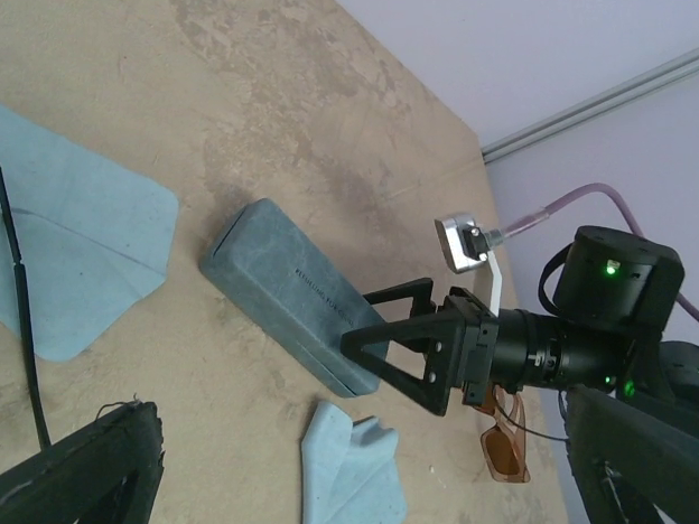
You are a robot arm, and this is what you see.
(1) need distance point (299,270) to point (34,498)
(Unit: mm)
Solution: ~247 millimeters
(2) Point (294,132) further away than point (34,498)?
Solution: yes
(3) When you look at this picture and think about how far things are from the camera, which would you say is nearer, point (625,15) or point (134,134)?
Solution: The nearer one is point (134,134).
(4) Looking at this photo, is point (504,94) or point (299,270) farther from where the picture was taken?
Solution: Point (504,94) is the farther one.
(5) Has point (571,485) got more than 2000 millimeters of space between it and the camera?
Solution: no
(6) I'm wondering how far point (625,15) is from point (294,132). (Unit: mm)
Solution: It's about 554 millimeters.
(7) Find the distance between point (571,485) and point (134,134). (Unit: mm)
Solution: Estimated: 821 millimeters.
